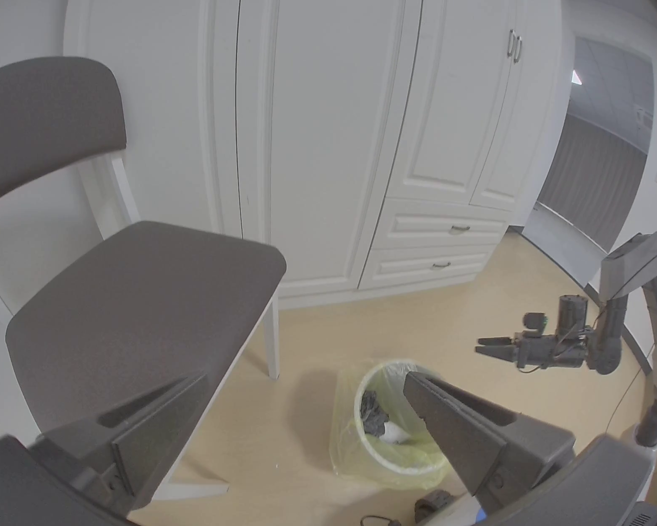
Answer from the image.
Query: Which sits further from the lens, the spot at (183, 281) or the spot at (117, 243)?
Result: The spot at (117, 243) is further.
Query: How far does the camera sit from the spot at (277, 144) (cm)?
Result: The depth is 43.8 cm.
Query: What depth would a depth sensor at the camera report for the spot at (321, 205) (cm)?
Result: Maybe 57.2 cm.
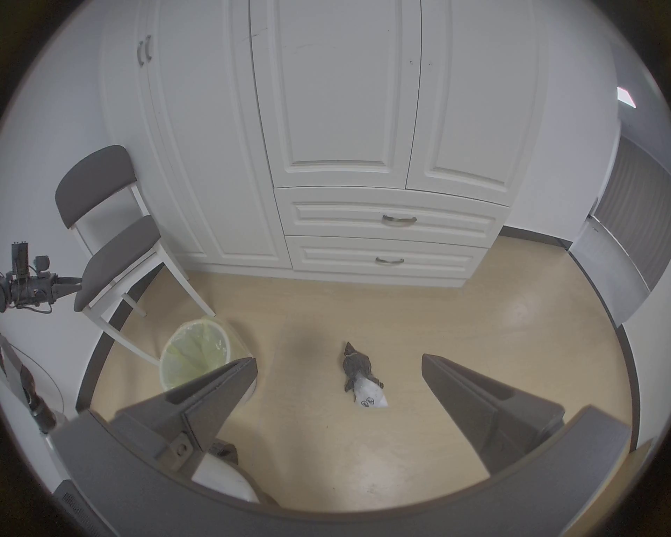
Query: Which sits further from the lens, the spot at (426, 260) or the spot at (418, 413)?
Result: The spot at (426, 260) is further.
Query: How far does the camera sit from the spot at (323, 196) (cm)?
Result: The depth is 52.6 cm.
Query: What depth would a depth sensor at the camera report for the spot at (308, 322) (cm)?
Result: Maybe 69.4 cm.
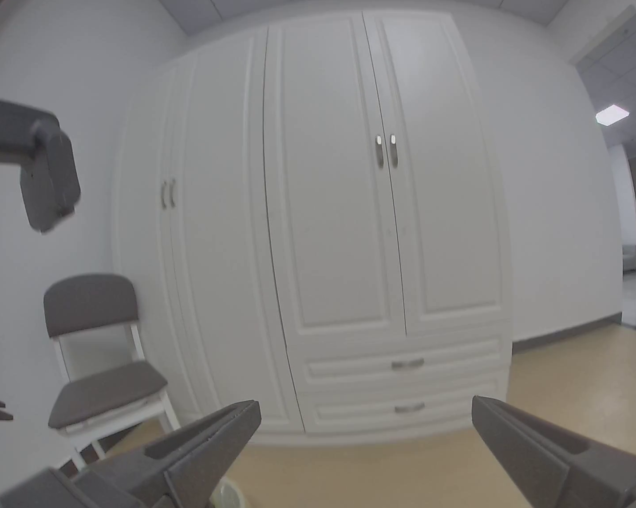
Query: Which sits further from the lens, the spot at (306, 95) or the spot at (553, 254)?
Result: The spot at (553, 254) is further.
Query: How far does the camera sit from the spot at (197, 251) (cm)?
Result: The depth is 79.6 cm.
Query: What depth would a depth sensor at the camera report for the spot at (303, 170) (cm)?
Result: Maybe 73.6 cm.
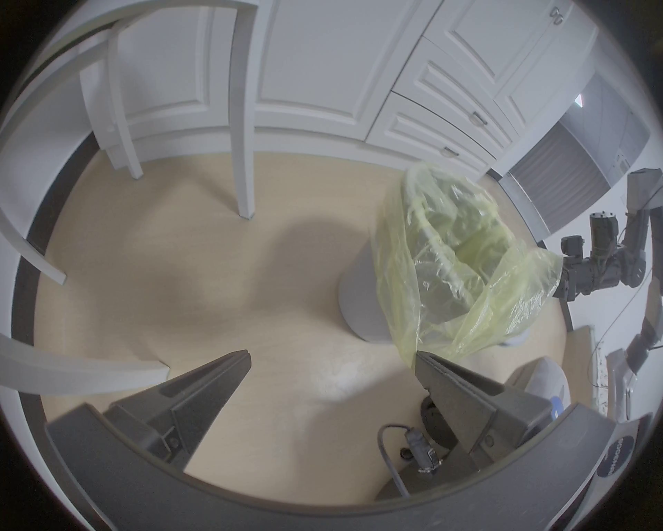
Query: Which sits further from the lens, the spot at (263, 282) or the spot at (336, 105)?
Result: The spot at (336, 105) is further.
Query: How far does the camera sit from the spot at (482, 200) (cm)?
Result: The depth is 19.1 cm.
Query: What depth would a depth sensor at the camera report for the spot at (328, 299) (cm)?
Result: Maybe 33.0 cm.
